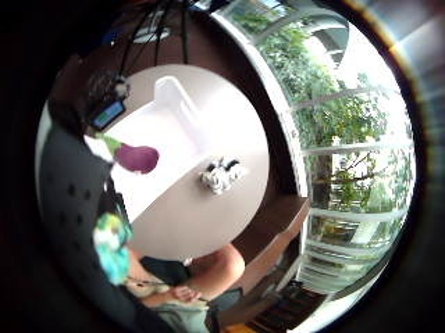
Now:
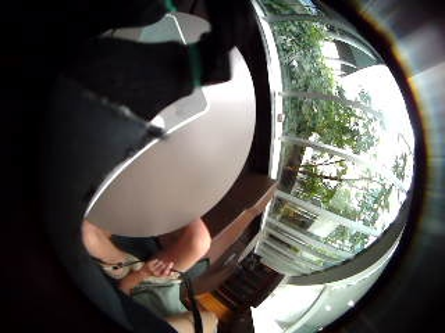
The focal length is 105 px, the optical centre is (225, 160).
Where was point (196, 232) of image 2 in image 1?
[226, 258]
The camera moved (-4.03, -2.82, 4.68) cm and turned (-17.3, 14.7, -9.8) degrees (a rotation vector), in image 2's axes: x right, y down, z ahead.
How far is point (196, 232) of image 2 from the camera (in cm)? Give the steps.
In image 1: (226, 258)
Lens distortion: too large to triangulate
Depth by eye ≈ 44.7 cm
